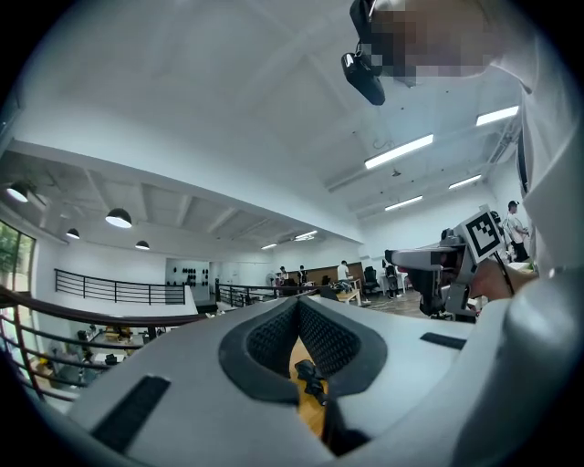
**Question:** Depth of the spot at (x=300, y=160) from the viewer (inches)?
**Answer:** 114.7

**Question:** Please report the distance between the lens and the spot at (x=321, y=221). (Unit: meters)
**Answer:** 2.892

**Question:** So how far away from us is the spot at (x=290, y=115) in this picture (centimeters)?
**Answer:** 196.1

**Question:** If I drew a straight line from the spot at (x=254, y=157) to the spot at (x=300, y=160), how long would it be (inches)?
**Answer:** 54.4

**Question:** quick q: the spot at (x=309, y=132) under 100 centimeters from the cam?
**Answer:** Nope

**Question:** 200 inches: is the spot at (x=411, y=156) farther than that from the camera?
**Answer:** Nope

